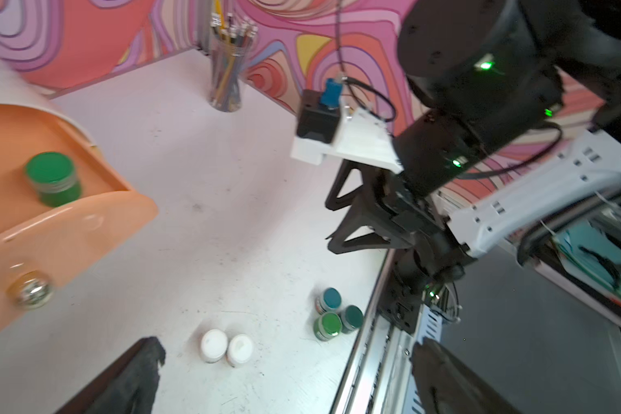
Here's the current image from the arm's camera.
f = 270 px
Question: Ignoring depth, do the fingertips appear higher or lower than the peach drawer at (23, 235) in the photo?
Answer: lower

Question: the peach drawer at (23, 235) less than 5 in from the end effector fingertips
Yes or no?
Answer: no

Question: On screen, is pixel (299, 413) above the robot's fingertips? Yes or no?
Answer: no

